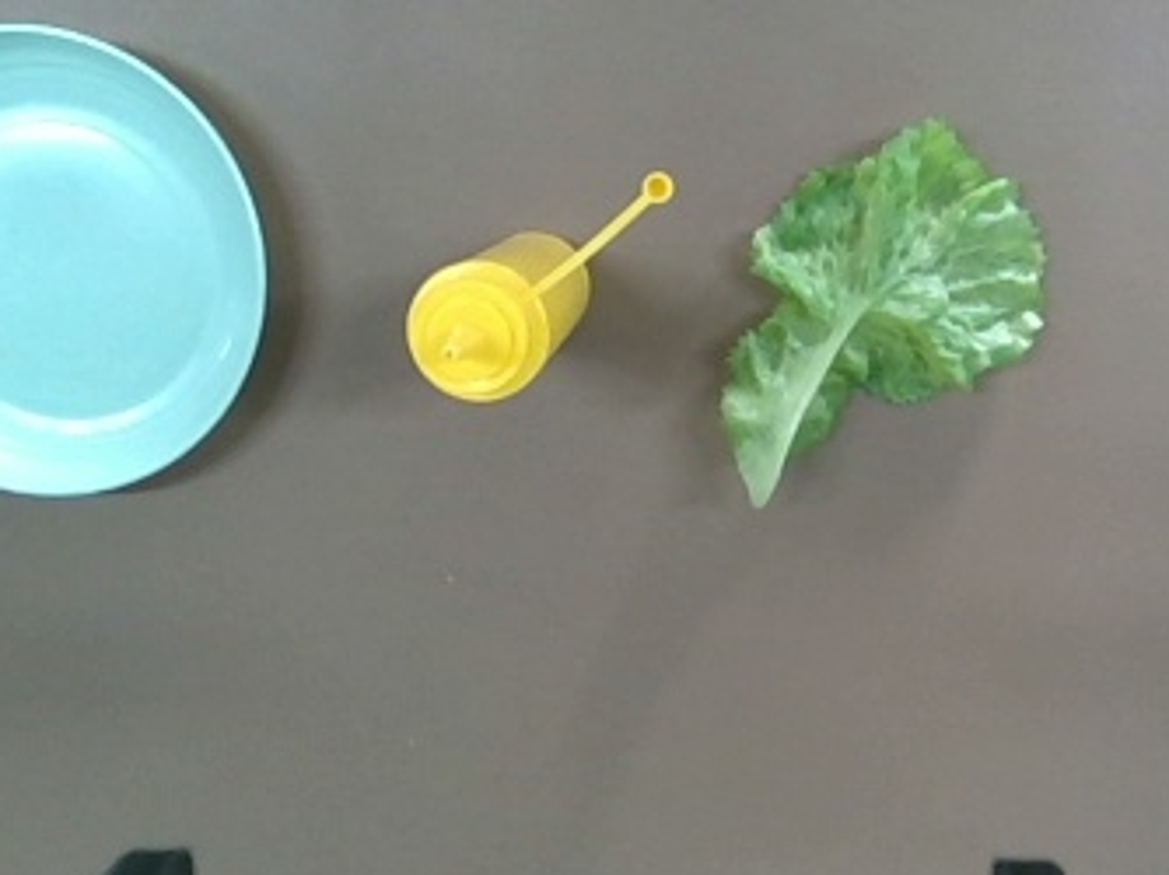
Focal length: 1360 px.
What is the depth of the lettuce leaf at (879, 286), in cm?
57.5
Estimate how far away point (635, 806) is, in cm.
63.7
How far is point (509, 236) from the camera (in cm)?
58.7
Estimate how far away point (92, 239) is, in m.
0.585
